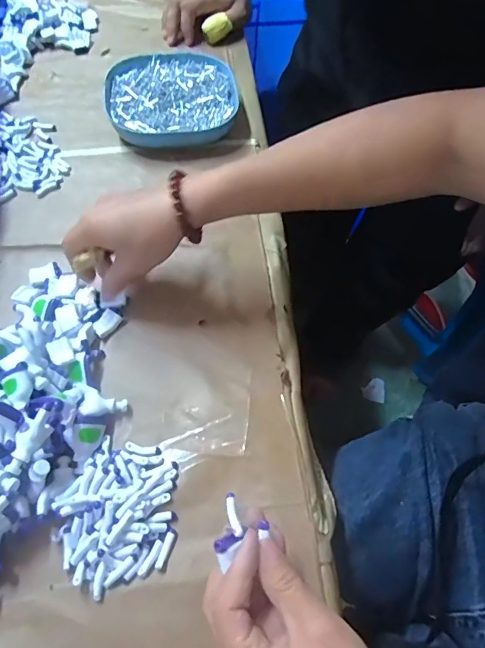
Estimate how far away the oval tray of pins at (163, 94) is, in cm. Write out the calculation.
Opposite edges: (104, 100), (239, 100)
Physical size ≈ 15.4 cm
Apparent size = 239 − 104 = 135 px
Focal length ≈ 440 px
Distance from the camera = focal length × physical size / apparent size = 440 × 15.4 / 135 = 50.2 cm
